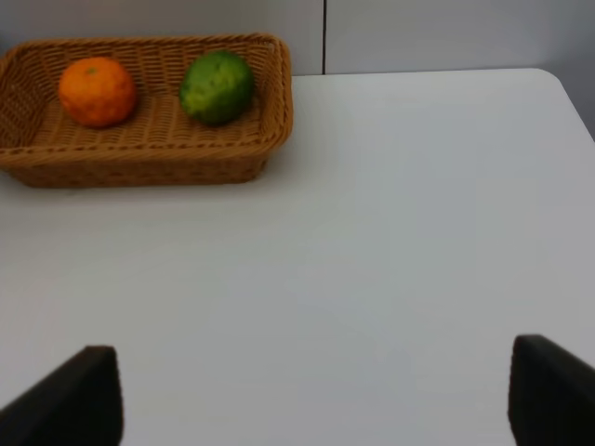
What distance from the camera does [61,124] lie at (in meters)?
0.603

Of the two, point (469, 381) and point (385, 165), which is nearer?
point (469, 381)

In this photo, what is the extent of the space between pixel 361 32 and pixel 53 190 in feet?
1.242

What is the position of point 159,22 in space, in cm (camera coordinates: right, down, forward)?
(-15.2, -22.8, 63.1)

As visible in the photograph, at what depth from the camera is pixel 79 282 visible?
47.1cm

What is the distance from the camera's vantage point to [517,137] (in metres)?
0.602

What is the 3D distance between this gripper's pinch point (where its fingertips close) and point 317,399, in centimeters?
28.9

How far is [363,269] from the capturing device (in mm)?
476

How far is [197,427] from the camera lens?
38.1 centimetres

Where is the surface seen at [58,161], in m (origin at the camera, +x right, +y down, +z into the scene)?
(-0.201, -0.055, 0.478)

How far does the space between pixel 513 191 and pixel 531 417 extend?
0.459 metres

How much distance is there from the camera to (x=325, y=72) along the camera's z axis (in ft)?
2.263

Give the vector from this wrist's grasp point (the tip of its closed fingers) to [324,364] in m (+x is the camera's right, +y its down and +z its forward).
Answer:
(0.017, 0.071, 0.293)

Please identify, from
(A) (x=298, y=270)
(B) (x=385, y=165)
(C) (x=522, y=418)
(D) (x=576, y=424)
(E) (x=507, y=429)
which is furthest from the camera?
(B) (x=385, y=165)

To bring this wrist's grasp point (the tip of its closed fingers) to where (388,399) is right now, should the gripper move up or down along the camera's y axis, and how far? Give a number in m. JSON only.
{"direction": "down", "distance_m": 0.090}

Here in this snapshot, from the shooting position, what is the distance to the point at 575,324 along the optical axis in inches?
17.15

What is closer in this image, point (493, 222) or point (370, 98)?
point (493, 222)

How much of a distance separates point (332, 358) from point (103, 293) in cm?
19.5

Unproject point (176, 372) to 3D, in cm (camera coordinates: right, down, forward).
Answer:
(-8.7, 10.6, 41.1)

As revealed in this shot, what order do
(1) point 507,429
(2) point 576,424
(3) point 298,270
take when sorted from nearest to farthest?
(2) point 576,424
(1) point 507,429
(3) point 298,270

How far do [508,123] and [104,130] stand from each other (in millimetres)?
435

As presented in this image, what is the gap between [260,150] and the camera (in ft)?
1.614

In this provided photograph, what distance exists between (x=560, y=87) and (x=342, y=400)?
48.5cm

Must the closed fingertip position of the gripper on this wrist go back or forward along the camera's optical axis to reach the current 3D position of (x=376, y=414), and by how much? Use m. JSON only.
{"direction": "forward", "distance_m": 0.266}

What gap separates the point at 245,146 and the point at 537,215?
10.80 inches

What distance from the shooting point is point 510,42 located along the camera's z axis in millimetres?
670

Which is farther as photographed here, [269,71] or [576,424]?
[269,71]
